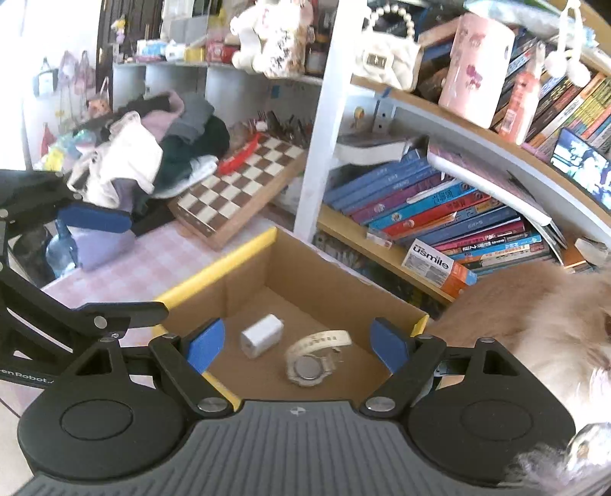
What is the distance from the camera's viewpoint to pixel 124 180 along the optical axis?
0.470 metres

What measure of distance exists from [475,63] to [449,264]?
34.6cm

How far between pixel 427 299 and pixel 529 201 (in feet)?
1.078

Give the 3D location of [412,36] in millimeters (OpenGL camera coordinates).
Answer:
(180, 337, -317)

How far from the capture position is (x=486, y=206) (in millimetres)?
412

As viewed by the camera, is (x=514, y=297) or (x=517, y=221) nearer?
(x=514, y=297)

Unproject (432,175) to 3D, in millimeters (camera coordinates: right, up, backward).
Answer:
(243, 141, -453)

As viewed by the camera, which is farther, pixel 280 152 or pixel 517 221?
pixel 280 152

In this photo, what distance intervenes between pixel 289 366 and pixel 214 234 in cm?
26.2

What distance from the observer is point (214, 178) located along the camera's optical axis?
543 mm

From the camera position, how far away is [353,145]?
483 mm

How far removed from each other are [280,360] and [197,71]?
1.089 metres

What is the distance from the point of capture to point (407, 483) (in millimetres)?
32

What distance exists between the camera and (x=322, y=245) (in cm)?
62.9

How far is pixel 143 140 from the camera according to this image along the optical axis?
18.64 inches

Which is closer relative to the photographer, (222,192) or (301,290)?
(301,290)

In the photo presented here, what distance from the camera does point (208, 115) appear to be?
600mm
